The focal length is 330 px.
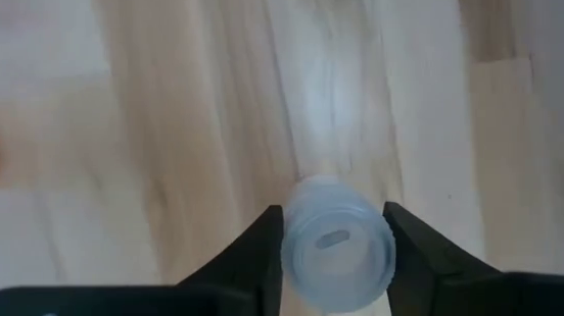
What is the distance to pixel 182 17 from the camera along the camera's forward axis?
162 millimetres

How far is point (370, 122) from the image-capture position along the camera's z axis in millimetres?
173

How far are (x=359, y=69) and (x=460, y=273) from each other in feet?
0.42

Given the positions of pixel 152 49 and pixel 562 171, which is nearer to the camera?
pixel 152 49

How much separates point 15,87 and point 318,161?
0.15 meters

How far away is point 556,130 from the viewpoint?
0.597 feet

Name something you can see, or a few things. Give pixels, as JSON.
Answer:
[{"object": "clear pale-blue medicine bottle", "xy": [331, 247]}]

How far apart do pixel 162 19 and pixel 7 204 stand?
0.12m

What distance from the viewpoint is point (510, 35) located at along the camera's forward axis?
0.575 ft

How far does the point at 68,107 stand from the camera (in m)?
0.16

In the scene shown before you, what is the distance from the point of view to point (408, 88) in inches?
6.82

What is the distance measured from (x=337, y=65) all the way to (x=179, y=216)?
11.1 centimetres

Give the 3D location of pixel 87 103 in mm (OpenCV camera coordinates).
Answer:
(-93, -26, 161)

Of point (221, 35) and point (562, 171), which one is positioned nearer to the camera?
point (221, 35)

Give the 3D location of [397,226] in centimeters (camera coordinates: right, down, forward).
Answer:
(3.1, 1.8, 8.7)

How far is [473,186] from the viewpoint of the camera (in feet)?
0.59

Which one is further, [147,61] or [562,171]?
[562,171]

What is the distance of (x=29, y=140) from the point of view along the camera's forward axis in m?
0.16
